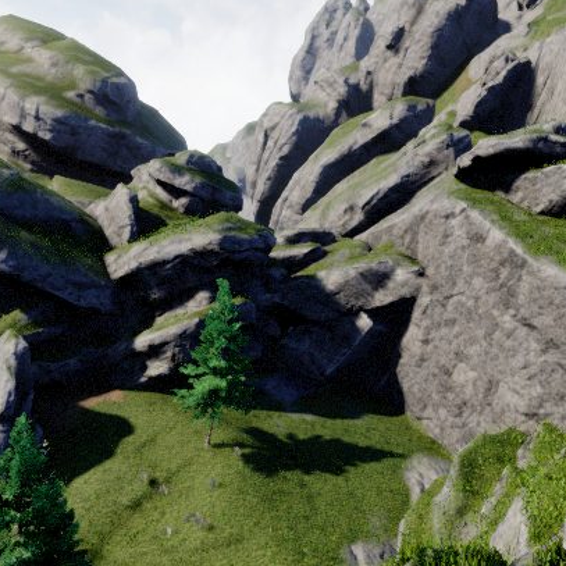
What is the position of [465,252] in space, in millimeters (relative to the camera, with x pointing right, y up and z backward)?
(13183, 2218, -30454)

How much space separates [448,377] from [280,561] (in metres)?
17.4

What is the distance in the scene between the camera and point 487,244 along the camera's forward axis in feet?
94.1

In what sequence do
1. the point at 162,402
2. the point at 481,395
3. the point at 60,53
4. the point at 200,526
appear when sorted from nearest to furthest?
the point at 200,526, the point at 481,395, the point at 162,402, the point at 60,53

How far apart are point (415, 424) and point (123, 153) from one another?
150ft

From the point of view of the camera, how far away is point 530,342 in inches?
967

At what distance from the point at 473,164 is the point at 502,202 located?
3.81m

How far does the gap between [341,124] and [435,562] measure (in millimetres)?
67803

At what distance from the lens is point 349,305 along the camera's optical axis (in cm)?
3670

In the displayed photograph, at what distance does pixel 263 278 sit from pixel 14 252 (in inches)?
647

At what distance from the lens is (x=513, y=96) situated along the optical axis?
5081 centimetres

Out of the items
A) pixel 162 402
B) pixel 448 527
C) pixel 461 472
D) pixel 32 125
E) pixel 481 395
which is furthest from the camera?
pixel 32 125

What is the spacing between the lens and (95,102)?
56455 mm

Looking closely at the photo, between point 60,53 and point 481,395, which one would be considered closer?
point 481,395

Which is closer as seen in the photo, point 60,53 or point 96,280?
point 96,280

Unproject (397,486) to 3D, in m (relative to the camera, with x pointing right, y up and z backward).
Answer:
(7.30, -12.77, -27.43)

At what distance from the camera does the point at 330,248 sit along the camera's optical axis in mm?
41659

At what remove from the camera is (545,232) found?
2774 cm

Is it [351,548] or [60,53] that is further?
[60,53]

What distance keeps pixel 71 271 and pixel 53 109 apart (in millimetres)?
27679

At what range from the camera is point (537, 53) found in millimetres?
49823

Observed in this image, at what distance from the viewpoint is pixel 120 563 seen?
23315 millimetres

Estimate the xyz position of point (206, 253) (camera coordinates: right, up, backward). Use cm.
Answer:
(-509, 207, -3208)
